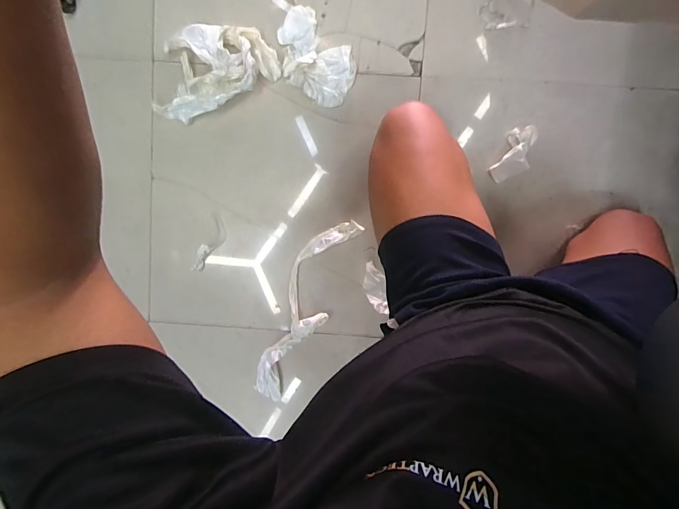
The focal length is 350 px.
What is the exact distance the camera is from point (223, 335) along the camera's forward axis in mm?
854

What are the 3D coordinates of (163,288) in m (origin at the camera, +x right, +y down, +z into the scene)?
(-0.420, 0.081, 0.841)

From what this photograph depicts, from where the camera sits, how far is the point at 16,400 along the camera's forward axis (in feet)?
0.529

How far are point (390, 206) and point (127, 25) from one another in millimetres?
704

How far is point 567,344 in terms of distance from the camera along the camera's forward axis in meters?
0.360

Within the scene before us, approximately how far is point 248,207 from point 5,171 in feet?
2.306

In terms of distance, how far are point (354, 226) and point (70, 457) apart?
67.9 centimetres

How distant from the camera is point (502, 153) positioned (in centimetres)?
79.2

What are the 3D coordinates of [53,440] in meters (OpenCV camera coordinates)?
(-0.134, 0.087, 0.164)

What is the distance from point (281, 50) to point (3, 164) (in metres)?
0.772

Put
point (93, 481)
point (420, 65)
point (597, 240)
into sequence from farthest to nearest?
1. point (420, 65)
2. point (597, 240)
3. point (93, 481)

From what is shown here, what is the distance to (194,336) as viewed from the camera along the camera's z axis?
2.775 feet

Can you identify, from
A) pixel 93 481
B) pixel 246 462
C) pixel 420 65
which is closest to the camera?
pixel 93 481

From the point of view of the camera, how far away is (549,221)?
2.650 ft

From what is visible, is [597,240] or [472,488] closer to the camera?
[472,488]

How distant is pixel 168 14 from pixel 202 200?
1.348ft

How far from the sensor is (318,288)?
0.822 m

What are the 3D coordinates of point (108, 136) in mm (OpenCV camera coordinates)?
(-495, -253, 755)

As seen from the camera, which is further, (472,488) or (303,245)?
(303,245)

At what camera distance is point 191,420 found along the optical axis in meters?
0.201

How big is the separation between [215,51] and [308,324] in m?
0.623

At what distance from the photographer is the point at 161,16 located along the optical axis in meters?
0.779
